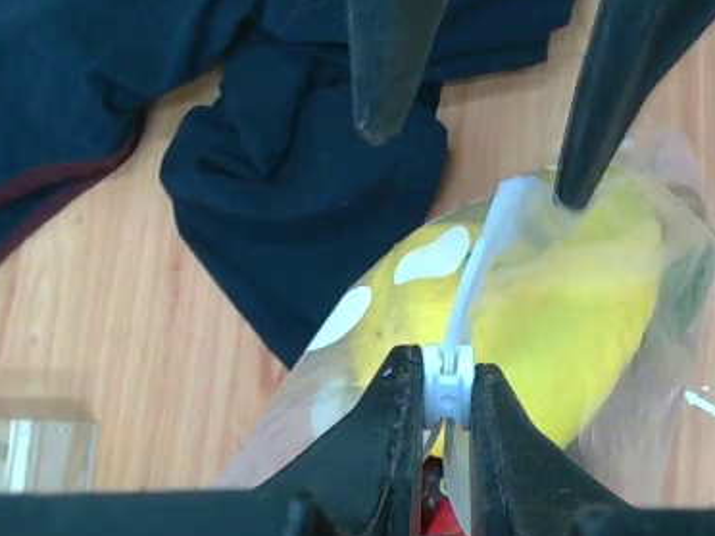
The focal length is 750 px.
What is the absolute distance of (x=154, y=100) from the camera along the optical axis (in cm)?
54.4

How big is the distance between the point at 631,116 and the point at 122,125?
43.4 centimetres

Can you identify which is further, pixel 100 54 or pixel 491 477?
pixel 100 54

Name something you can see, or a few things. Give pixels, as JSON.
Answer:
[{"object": "zipper", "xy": [477, 258]}]

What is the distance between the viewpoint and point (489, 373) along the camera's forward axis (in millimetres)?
129

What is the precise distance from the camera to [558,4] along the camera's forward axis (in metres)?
0.385

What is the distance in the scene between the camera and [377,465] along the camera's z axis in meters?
0.089

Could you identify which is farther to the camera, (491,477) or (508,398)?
(508,398)

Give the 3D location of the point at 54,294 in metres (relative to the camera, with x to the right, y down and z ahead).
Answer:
(-0.208, 0.019, 0.549)

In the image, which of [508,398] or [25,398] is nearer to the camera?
[508,398]

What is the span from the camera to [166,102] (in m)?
0.540

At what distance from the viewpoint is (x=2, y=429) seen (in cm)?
47.2

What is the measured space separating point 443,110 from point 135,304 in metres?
0.240

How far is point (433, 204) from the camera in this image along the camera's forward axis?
0.422 meters

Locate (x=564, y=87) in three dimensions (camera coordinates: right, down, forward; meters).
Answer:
(0.117, -0.103, 0.416)

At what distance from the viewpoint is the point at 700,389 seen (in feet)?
1.153

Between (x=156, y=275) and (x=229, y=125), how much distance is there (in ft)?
0.367

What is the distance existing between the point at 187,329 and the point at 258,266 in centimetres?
6.6
